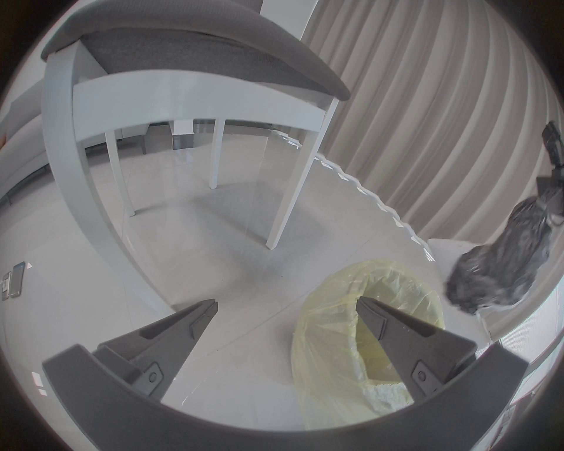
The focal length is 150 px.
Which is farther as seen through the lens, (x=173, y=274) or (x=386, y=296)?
(x=173, y=274)

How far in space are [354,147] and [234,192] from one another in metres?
1.10

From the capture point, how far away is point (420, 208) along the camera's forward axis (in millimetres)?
878

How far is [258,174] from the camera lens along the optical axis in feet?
2.67

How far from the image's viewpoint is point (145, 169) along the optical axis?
22.01 inches

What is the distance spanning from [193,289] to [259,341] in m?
0.20

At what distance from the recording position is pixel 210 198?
0.56 meters

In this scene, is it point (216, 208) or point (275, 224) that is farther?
point (216, 208)

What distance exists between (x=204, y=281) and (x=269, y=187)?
54.0 cm

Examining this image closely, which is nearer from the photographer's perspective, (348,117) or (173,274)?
(173,274)

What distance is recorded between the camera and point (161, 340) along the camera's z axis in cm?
4.4

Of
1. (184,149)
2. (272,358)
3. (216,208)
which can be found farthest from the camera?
(184,149)

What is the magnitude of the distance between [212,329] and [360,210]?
3.139 feet

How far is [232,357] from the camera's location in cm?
25.1

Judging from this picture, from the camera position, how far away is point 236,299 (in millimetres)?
346

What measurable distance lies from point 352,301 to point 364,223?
768mm

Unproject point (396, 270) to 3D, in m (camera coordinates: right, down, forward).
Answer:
(0.206, 0.079, 0.226)

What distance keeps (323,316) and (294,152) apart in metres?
1.41

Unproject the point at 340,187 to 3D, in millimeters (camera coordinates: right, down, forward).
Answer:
(426, -280, 1045)

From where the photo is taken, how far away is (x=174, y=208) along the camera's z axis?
1.549 ft

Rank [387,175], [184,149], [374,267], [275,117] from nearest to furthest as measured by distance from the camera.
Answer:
[275,117]
[374,267]
[184,149]
[387,175]

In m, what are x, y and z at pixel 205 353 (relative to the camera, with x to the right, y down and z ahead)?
(-0.160, 0.267, 0.238)

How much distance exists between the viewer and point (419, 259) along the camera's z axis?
0.76 metres
